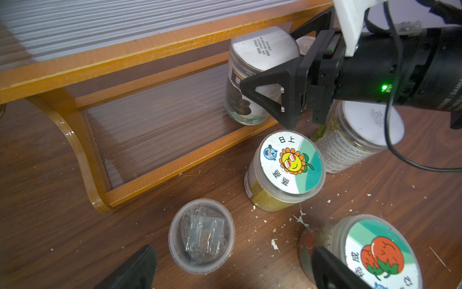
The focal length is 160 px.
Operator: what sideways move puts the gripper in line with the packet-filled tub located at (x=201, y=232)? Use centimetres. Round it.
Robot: 3 centimetres left to line up with the packet-filled tub located at (x=201, y=232).
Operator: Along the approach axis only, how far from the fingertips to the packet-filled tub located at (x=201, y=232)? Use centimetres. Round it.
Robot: 6 centimetres from the fingertips.
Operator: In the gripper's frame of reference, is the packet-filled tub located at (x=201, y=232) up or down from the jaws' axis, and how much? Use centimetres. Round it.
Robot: The up/down move of the end effector in its own frame that lines it up with the packet-filled tub located at (x=201, y=232) is 6 centimetres down.
